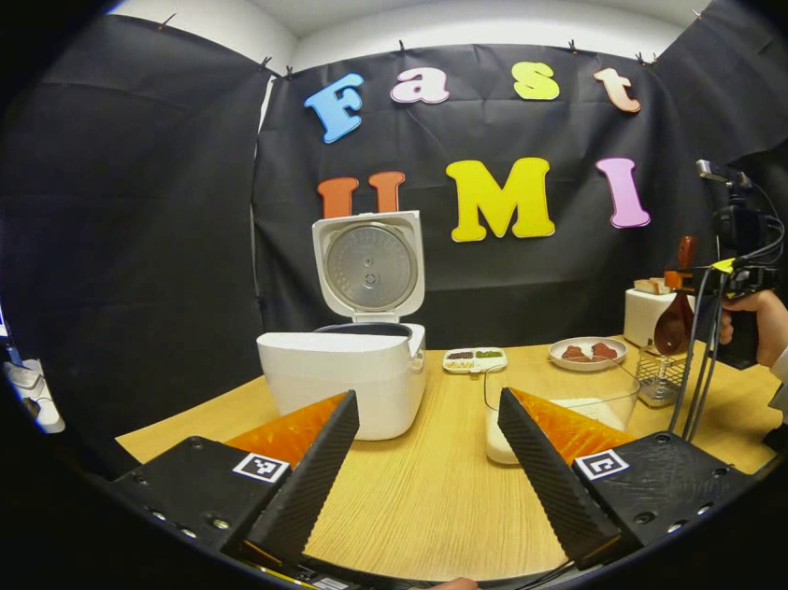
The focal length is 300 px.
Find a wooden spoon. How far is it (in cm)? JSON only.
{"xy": [673, 327], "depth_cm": 32.1}
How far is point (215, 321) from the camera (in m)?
0.749
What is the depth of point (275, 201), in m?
0.953
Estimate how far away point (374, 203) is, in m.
0.960
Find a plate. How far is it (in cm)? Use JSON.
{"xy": [465, 366], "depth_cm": 65.8}
